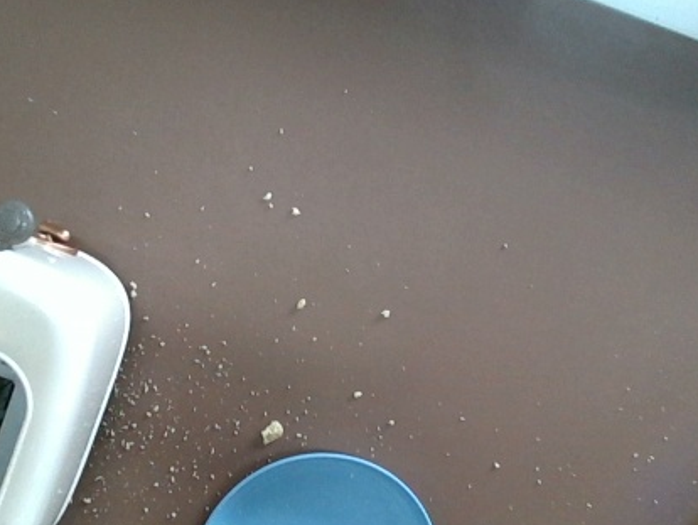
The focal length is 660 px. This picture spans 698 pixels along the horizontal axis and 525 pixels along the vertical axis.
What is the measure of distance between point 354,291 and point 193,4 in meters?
0.24

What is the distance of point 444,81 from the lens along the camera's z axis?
529 millimetres

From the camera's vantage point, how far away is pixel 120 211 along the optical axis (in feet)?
1.58

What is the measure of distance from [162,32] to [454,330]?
1.045 ft

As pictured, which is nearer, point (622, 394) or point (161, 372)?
point (161, 372)

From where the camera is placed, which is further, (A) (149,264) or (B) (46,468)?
(A) (149,264)

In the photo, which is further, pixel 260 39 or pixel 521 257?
pixel 521 257

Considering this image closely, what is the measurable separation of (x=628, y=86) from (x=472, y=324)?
9.00 inches

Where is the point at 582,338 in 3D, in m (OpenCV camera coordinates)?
(0.194, 0.064, 0.557)

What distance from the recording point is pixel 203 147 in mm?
493

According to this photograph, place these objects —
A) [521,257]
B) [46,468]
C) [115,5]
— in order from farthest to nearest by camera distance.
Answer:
[521,257] > [115,5] > [46,468]

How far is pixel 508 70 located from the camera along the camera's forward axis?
1.767 ft

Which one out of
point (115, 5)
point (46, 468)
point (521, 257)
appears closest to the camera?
point (46, 468)

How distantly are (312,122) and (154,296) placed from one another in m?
0.18

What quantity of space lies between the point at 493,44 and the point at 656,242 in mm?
212

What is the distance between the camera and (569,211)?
0.55 metres

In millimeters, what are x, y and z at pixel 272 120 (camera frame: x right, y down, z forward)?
(-59, -106, 503)

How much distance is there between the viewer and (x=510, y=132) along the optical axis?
1.772 ft

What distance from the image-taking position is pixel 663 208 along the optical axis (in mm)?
568

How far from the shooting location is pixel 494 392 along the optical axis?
543mm

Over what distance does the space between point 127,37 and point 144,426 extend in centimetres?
29.0

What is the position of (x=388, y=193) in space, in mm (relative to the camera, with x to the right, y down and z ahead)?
(30, -53, 522)

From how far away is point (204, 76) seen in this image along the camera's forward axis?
19.39 inches
